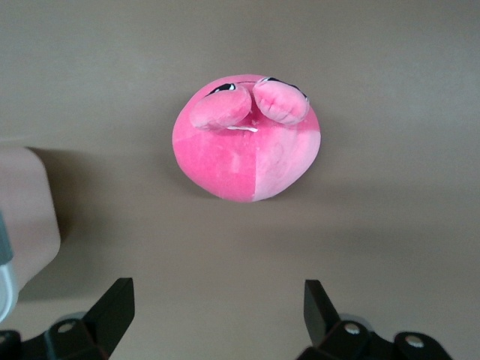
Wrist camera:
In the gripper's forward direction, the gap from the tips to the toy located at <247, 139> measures 15.0 centimeters.
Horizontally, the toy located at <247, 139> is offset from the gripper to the right.
